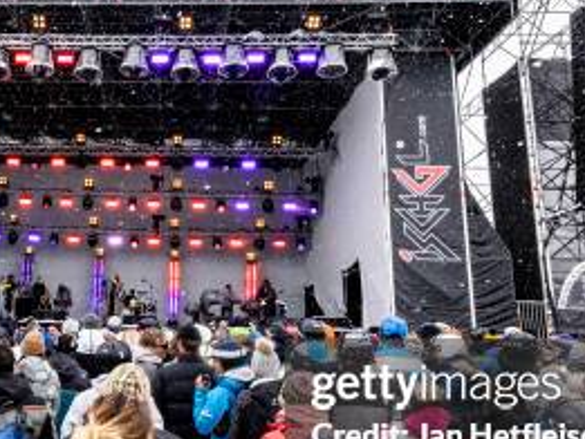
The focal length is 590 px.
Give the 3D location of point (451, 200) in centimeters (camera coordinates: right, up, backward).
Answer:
(293, 33, -1248)

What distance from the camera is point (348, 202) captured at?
1541 centimetres

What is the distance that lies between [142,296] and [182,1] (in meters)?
10.2

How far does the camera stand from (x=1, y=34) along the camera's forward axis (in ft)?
37.2

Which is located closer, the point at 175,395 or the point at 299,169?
the point at 175,395

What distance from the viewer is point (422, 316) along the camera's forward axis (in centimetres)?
1183

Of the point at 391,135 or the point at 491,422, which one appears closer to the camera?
the point at 491,422

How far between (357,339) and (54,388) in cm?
443

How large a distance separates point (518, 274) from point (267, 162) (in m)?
8.69

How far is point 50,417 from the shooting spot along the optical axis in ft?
9.28

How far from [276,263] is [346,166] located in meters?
5.70

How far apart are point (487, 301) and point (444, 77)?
15.1ft

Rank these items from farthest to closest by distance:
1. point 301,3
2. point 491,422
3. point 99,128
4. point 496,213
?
1. point 99,128
2. point 496,213
3. point 301,3
4. point 491,422

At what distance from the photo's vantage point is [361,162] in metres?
14.3

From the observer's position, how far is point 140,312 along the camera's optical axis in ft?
56.3

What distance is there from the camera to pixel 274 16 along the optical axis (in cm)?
1269

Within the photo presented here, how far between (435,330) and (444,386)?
4.68 metres

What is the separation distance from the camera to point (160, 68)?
41.0ft

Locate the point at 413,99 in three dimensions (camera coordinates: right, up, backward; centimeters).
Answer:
(230, 241, -1301)

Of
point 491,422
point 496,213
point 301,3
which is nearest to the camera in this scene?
point 491,422

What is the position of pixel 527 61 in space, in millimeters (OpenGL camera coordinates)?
(4517, 3137, -13449)

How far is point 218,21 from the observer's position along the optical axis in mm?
12666

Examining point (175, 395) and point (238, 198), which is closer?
point (175, 395)
